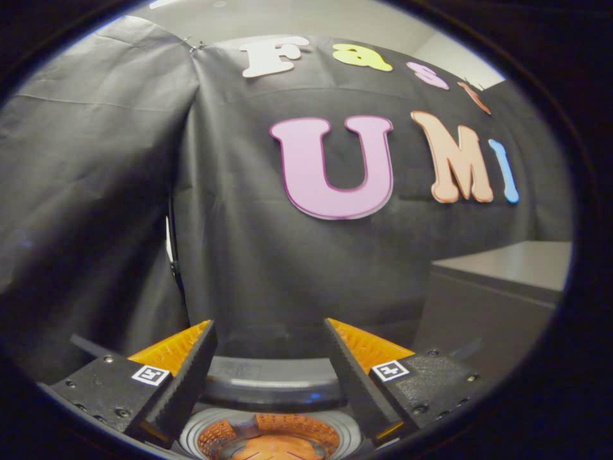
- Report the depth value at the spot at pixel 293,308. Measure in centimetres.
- Approx. 33.0 cm.
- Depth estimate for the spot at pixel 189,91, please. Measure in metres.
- Approx. 0.361 m.
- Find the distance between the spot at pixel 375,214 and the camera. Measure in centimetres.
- Approx. 35.9 cm.
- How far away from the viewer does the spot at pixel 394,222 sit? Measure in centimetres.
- Approx. 35.6 cm.
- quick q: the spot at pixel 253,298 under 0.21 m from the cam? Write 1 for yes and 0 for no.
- 0
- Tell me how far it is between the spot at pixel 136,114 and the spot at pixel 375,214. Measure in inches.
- Approx. 21.3 in.
